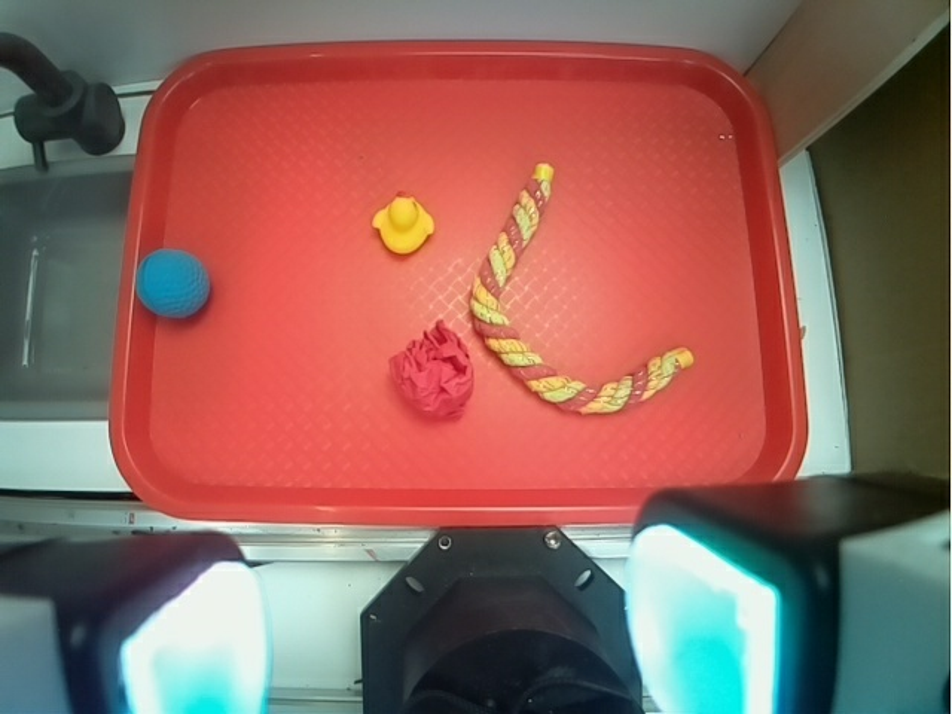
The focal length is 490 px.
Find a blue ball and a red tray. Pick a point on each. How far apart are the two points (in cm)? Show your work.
Blue ball: pixel (174, 283), depth ≈ 27.2 cm
Red tray: pixel (446, 490), depth ≈ 28.0 cm
Gap in the image plane ≈ 19.4 cm
Depth gap = 28.0 - 27.2 = 0.8 cm
Straight-line distance = √(gap in the image plane² + depth gap²) = √(19.4² + 0.8²) = 19.4 cm
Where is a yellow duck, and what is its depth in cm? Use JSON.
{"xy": [402, 225], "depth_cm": 28.4}
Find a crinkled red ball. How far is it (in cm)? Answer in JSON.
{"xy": [433, 372], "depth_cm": 25.8}
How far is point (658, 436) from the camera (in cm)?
28.2
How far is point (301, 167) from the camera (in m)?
0.30
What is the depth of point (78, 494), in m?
0.29
